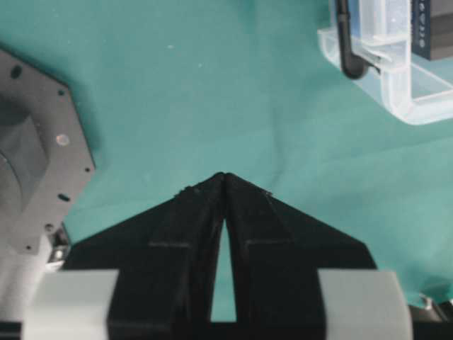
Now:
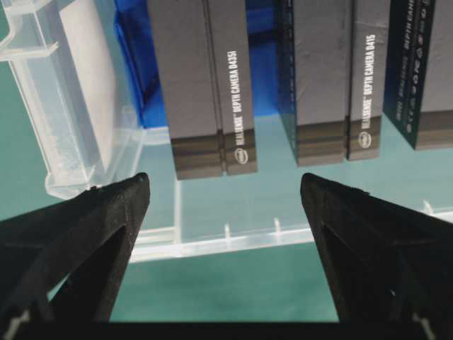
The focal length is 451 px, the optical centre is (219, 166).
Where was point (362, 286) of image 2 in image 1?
on the gripper
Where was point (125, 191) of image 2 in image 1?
on the gripper
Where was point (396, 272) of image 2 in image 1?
on the gripper
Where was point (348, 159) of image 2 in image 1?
out of view
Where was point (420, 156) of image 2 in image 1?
out of view
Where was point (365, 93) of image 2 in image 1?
out of view
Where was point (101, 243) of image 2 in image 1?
on the gripper
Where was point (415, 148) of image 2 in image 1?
out of view
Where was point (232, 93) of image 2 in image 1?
out of view
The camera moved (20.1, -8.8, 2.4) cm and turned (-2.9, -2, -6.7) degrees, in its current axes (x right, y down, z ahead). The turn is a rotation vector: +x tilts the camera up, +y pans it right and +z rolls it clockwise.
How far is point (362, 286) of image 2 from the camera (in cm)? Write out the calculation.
In image 1: it moves with the camera, so can't triangulate
Estimated depth: about 12.8 cm
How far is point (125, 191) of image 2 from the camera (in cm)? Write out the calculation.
In image 1: it moves with the camera, so can't triangulate
Estimated depth: about 13.8 cm
